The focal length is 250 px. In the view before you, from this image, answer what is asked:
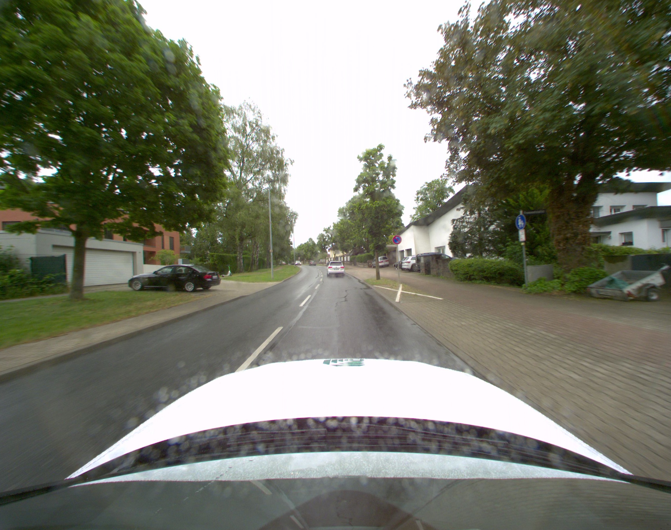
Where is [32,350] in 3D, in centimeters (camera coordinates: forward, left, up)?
(435, 533, -149)

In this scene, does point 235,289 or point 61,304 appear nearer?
point 61,304

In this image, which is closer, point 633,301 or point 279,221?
point 633,301

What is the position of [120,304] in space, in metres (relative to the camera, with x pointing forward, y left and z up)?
(8.90, 7.79, -1.43)

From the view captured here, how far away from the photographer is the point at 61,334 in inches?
209

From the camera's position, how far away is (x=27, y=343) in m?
4.80

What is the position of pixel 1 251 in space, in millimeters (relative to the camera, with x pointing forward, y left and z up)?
(11914, 16056, 572)

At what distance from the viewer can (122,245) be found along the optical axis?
59.7 feet

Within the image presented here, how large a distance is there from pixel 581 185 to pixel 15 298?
70.4ft

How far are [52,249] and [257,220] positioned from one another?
552 inches

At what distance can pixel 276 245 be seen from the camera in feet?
203

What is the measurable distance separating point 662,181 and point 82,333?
40979 mm

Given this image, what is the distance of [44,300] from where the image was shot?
871cm

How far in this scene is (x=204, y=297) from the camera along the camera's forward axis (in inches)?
430

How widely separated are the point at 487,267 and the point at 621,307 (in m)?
7.20

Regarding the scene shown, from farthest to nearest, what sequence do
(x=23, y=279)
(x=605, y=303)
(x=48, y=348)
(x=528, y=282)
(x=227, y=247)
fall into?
(x=227, y=247) > (x=23, y=279) > (x=528, y=282) > (x=605, y=303) > (x=48, y=348)

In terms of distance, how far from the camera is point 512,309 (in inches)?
263

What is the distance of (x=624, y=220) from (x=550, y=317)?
26.4 meters

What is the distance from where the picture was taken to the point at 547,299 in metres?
7.83

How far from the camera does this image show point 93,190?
290 inches

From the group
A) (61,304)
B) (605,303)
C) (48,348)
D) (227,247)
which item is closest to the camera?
(48,348)

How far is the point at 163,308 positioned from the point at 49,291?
26.5 feet
